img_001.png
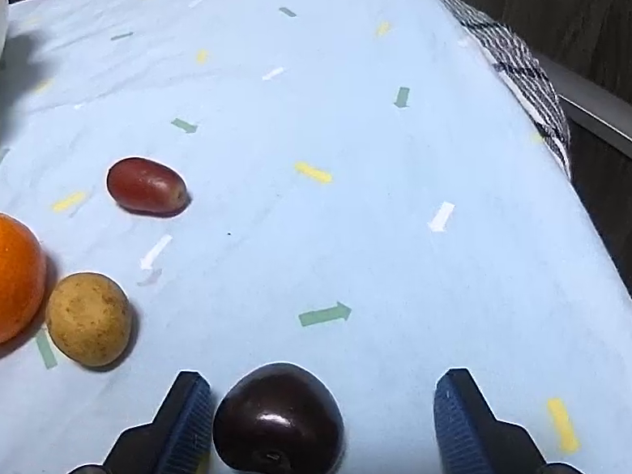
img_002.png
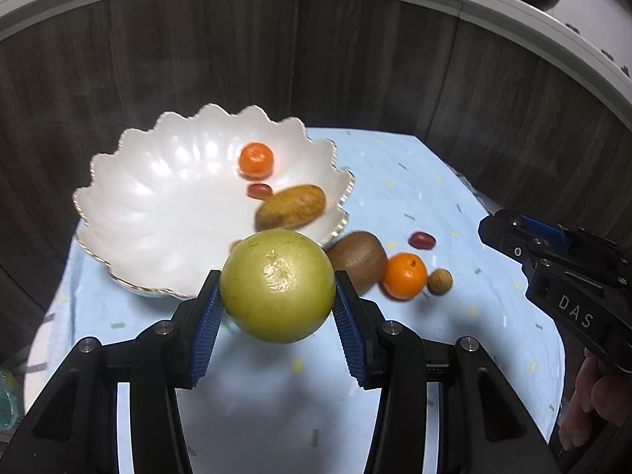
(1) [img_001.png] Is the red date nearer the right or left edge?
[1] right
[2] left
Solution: 2
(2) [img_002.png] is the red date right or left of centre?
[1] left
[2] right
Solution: 2
